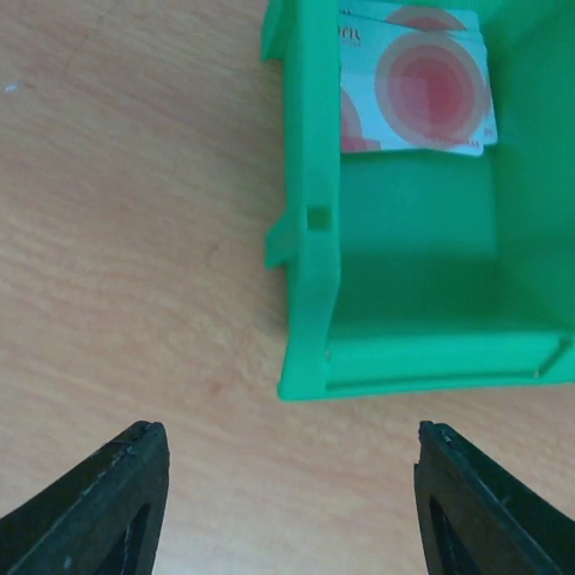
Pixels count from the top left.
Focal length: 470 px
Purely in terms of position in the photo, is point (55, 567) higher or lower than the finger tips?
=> Lower.
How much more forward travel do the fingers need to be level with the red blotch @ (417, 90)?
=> 15.5 cm.
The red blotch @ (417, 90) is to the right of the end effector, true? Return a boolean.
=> True
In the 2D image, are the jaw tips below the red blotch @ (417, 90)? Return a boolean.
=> True.
